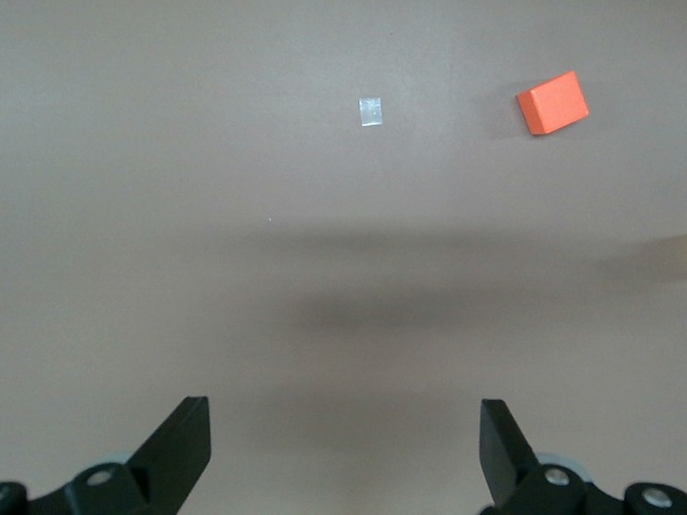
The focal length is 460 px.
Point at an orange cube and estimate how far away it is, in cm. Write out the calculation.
Location: (554, 105)
Endpoints: (544, 81), (563, 126)
Size in the image = √((563 − 544)² + (126 − 81)²) = 49 px
Real size ≈ 5.0 cm
Distance from the camera = focal length × real size / size in the image = 460 × 5.0 / 49 = 46.9 cm
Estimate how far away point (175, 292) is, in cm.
56.6
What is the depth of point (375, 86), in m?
0.518
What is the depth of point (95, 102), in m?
0.522
